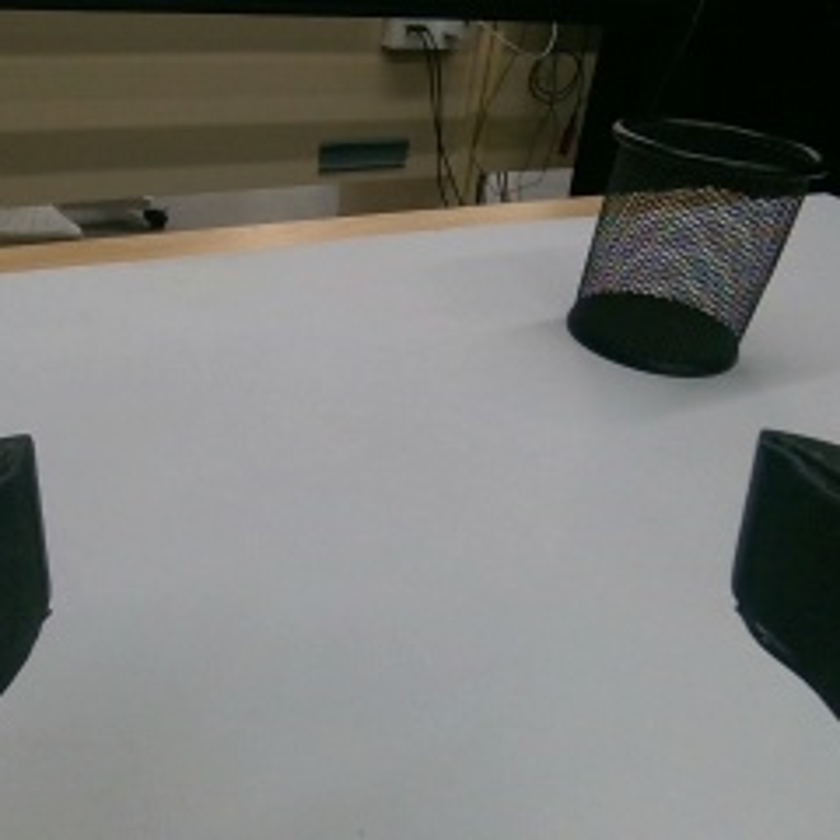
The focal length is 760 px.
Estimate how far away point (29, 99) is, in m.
1.280
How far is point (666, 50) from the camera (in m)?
1.353
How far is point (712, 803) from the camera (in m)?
0.175
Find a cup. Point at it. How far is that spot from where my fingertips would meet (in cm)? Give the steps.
Where the fingertips would meet: pixel (373, 470), depth ≈ 11.4 cm
Cup: pixel (708, 187), depth ≈ 31.0 cm
Forward = object depth − fingertip depth = 31.0 − 11.4 = 19.6 cm
Right of the fingertips ≈ 15.5 cm
Down from the fingertips ≈ -10.3 cm
Distance = √(forward² + right² + down²) = √(19.6² + 15.5² + (-10.3)²) = 27.0 cm
